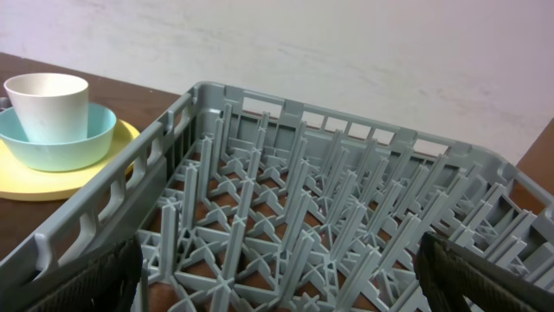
(1) Assuming the gripper stays put, which way should the light blue bowl located at <58, 156> be moved to align with it? Answer left or right.
Solution: right
(2) In the camera image, which side of the round yellow plate located at <28, 185> is the hand on: right or left?
Solution: right
(3) The white cup located at <54, 104> remains still. In the picture, must the round yellow plate located at <28, 185> travel down or up to get to it?
Solution: up
(4) Hey, the gripper's getting a bit close to the white cup located at <54, 104> — which way should it scoot sideways to line up?
Solution: left
(5) To place the light blue bowl located at <58, 156> at the white cup located at <54, 104>, would a person move it down or up in the picture?
Solution: up
(6) Does a forward move of 32 cm leave the gripper's fingertips short of the white cup located at <54, 104>? Return a boolean.
Solution: false
